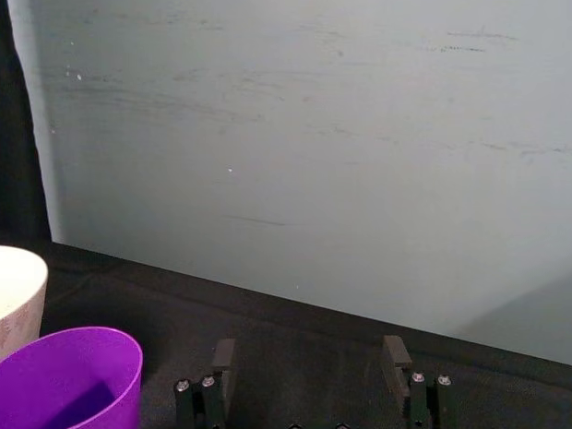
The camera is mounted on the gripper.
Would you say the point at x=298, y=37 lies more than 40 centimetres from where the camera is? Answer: Yes
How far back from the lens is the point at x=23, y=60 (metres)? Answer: 0.71 metres
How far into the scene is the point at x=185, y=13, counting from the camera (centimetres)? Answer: 61 centimetres
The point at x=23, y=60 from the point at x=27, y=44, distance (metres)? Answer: 0.03 metres
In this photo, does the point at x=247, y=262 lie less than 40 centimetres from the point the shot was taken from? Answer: No
